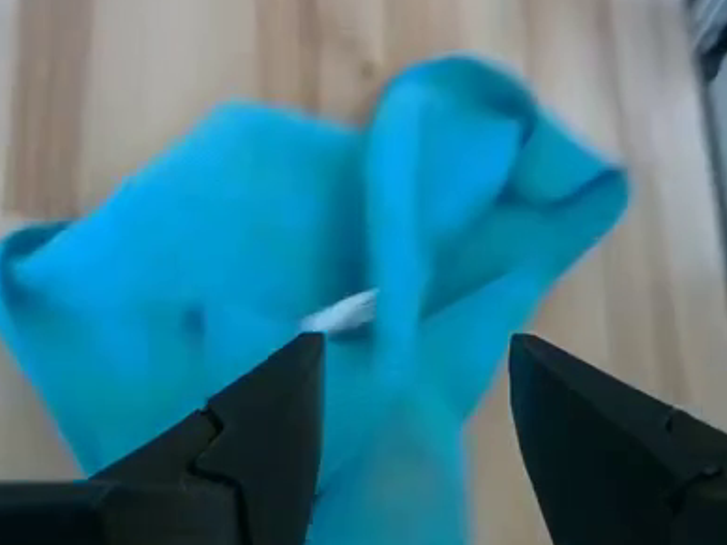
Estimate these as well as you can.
how far ahead of the gripper tips is the teal cloth at pixel x=439, y=210 along its axis
Reply in plain English.

11.2 centimeters forward.

does the gripper's pointing line pass within 0.7 centimeters of the teal cloth at pixel x=439, y=210
Write 1 for yes and 0 for no.

0

